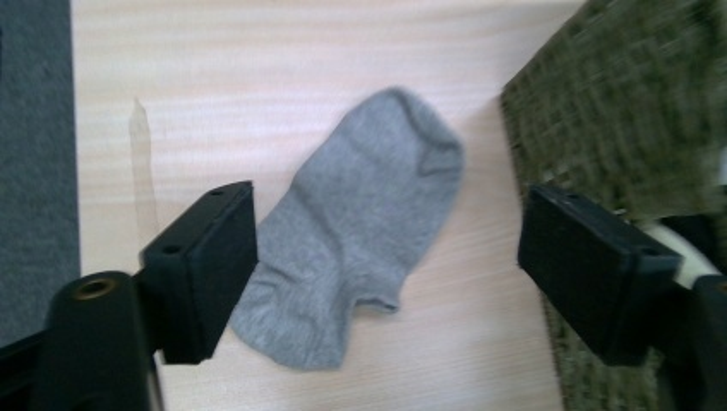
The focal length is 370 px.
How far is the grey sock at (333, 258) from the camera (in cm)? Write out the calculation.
Physical span ≈ 15.3 cm
Edges: (265, 354), (436, 116)
Span in the image = √((436 - 265)² + (354 - 116)²) = 293 px
Distance = focal length × physical span / span in the image = 370 × 15.3 / 293 = 19.3 cm
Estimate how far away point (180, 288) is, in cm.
7.0
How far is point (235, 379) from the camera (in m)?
0.18
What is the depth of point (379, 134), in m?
0.20
